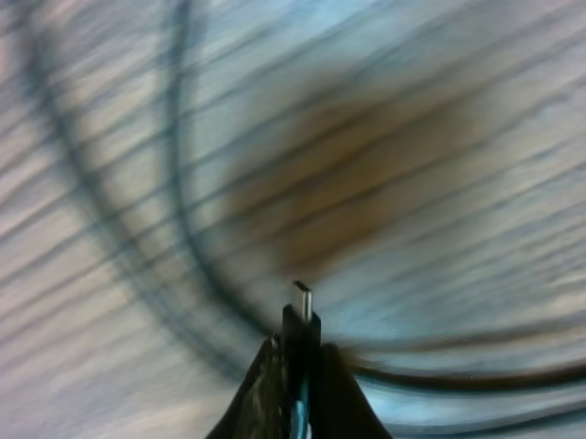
### Length of the straight line joining pixel (130, 200) and pixel (416, 142), in cm? No need to be exact.
My estimate is 8 centimetres.

### What is the depth value of pixel (416, 142), in cm? No need to be exact.
Close to 11 centimetres.

### Find the distance between pixel (386, 66) and the camera. Measure in cm. No need to be exact.
That's 10 centimetres.

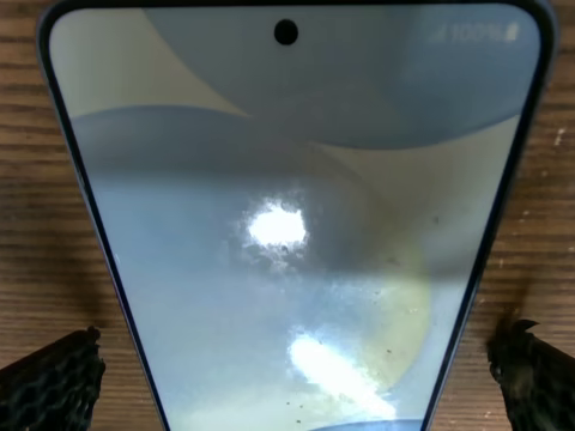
### Length of the straight line joining pixel (527, 58) and pixel (409, 240), in cm? No need to be exact.
My estimate is 4 centimetres.

### What is the depth value of pixel (409, 240), in cm? No need to be exact.
Close to 8 centimetres.

### Find the distance between pixel (527, 58) and the camera. Measure in cm. No need to be exact.
That's 6 centimetres.

